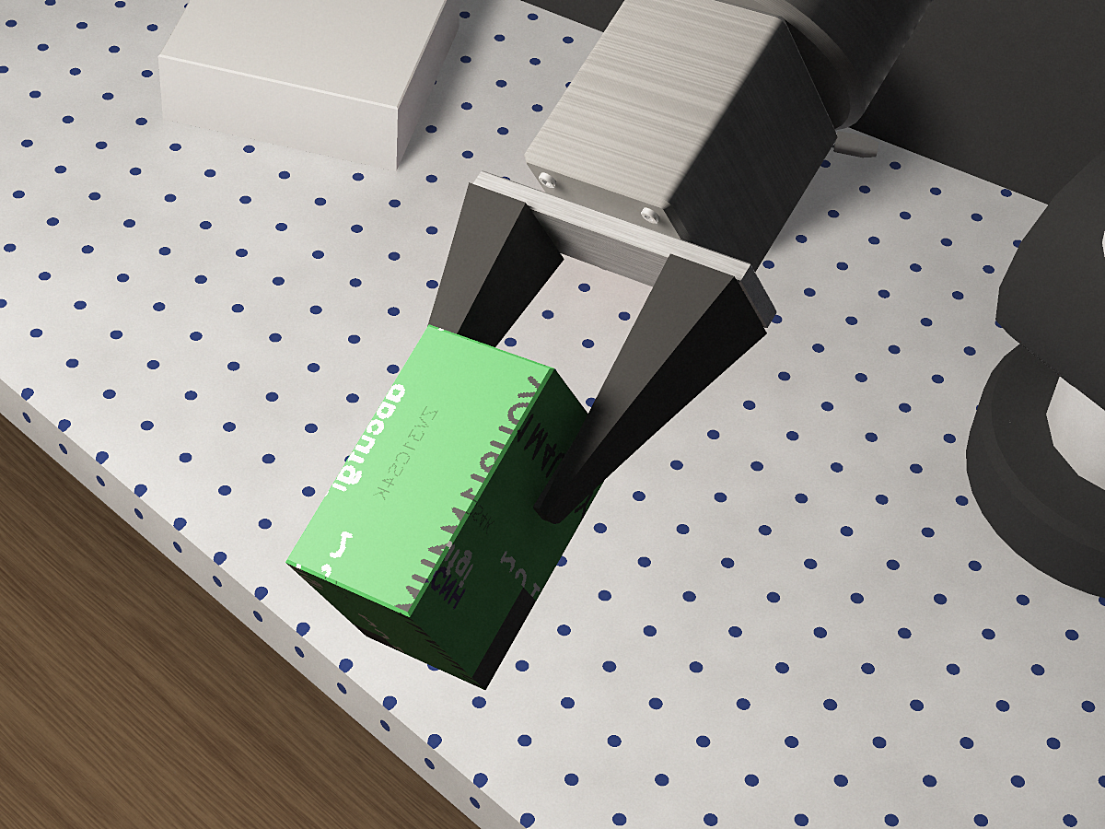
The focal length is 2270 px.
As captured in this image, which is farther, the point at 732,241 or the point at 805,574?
the point at 805,574

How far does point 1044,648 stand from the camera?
90.0 centimetres

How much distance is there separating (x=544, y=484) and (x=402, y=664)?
1.014 ft

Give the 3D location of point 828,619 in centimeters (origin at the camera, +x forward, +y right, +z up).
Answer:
(90.2, 11.0, -8.1)

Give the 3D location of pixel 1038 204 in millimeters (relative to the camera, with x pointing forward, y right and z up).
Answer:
(1069, 229, 99)

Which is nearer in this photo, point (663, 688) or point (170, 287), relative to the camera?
point (663, 688)

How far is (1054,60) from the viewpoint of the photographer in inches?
39.85

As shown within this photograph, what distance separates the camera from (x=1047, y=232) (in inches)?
33.91

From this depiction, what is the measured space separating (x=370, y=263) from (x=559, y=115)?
419 millimetres

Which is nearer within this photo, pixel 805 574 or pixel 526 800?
pixel 526 800

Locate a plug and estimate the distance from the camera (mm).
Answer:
(855, 145), 1078 mm

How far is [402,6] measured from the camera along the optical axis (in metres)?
1.068

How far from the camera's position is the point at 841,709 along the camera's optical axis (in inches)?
34.42

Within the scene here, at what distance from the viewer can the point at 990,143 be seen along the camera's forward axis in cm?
106.0

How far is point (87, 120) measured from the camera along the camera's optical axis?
1.060m

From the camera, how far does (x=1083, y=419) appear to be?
35.38 inches

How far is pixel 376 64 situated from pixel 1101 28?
1.064 ft

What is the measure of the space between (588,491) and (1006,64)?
0.519m
